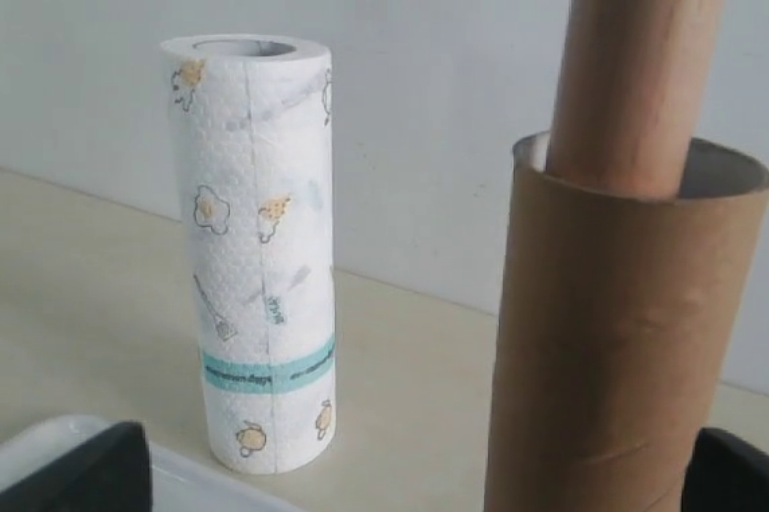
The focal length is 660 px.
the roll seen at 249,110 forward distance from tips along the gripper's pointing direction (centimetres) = 22.2
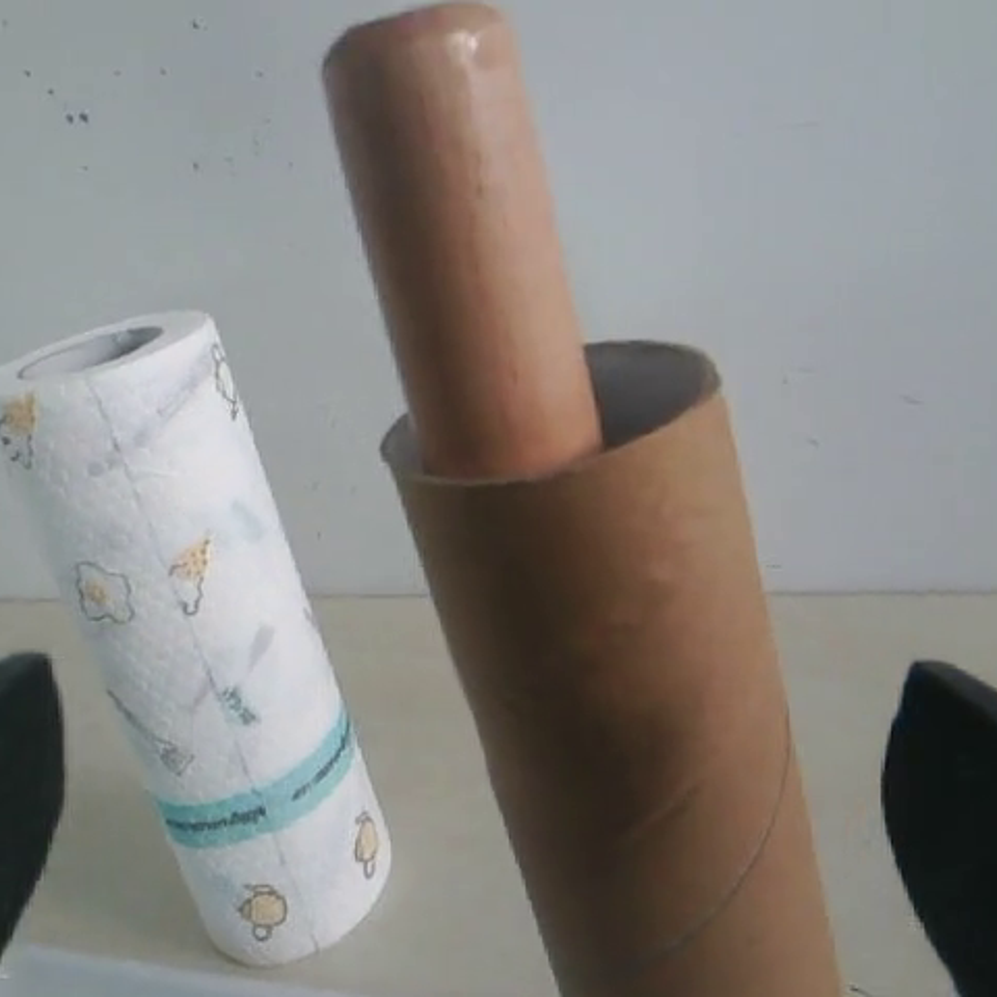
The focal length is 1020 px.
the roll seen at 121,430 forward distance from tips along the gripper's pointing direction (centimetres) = 21.5
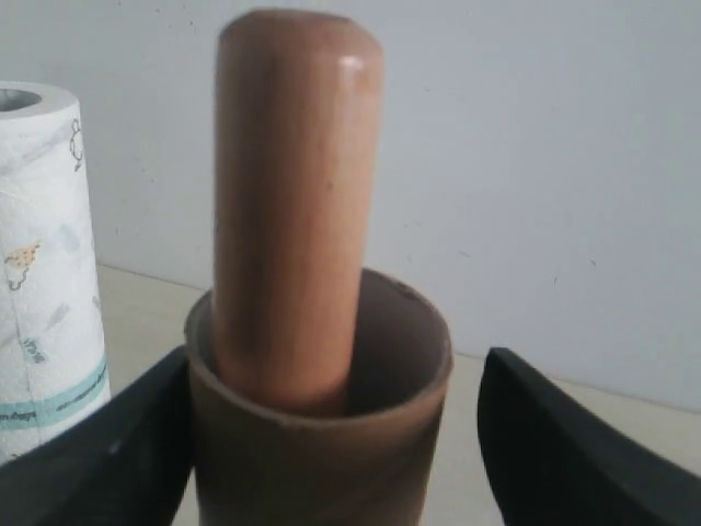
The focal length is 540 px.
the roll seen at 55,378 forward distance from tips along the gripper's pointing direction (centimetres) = 17.1
